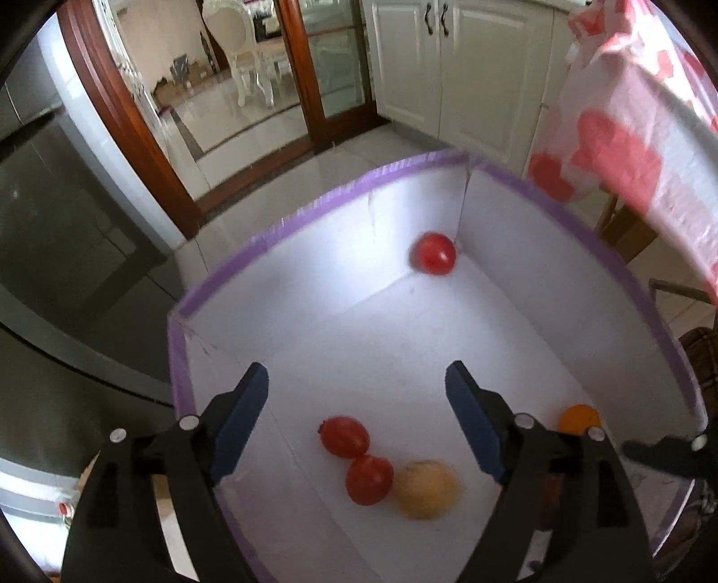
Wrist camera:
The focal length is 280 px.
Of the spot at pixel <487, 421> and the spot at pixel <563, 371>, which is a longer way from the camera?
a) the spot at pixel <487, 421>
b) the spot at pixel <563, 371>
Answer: b
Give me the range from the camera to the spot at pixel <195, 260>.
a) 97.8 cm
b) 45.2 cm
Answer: a
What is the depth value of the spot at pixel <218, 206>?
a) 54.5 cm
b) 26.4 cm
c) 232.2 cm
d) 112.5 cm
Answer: d
